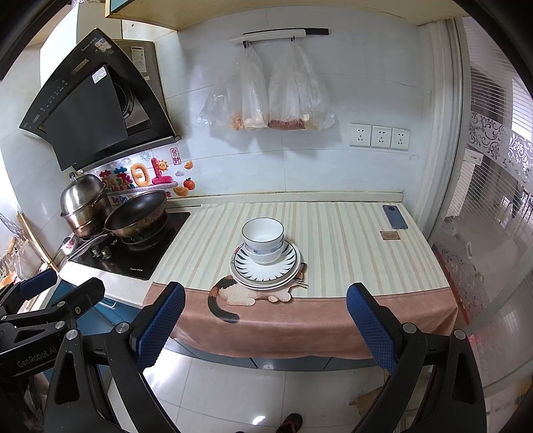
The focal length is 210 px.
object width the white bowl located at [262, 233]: 0.109 meters.
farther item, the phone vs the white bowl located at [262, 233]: The phone.
